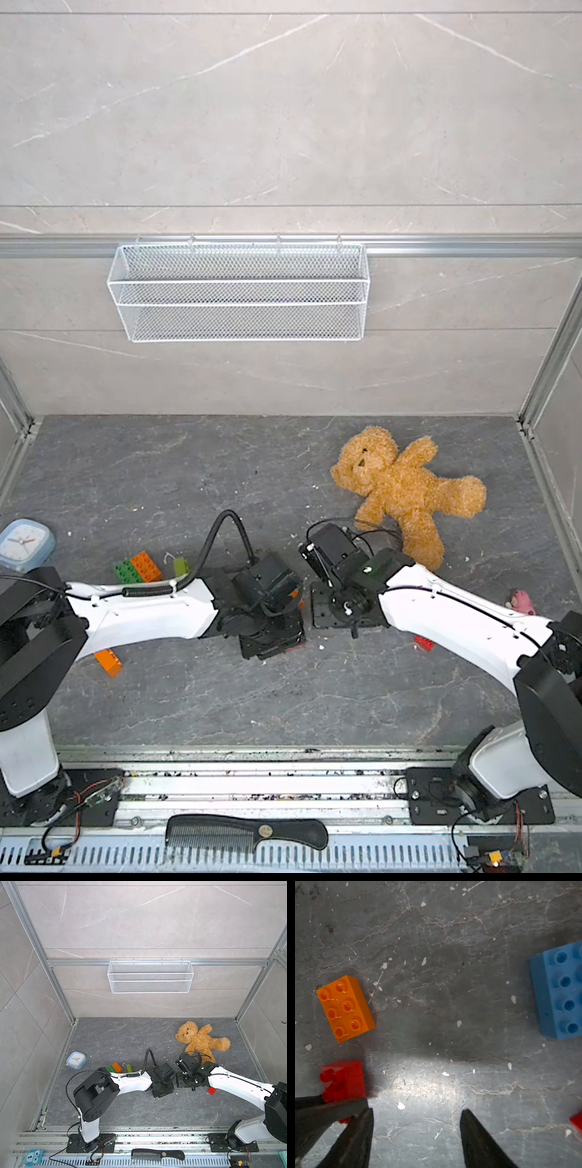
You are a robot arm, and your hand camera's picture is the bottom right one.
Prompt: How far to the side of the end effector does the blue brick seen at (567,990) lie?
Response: right by 10.9 cm

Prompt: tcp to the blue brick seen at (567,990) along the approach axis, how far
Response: about 5.6 cm

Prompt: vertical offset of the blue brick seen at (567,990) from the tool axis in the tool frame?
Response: up by 5.6 cm

